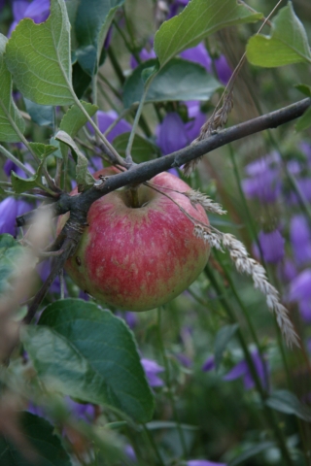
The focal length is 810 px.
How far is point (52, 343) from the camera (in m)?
0.366
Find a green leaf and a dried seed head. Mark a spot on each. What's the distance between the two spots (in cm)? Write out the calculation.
Green leaf: pixel (89, 357), depth ~ 36.1 cm
Dried seed head: pixel (255, 275), depth ~ 33.6 cm
Difference in the image plane ~ 8.0 cm
Depth difference = 36.1 - 33.6 = 2.5 cm
Straight-line distance = sqrt(difference in the image plane**2 + depth difference**2) = sqrt(8.0**2 + 2.5**2) = 8.4 cm
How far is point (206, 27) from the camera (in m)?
0.411
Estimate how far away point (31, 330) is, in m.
0.371
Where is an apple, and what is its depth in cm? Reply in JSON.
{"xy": [138, 246], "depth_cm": 39.0}
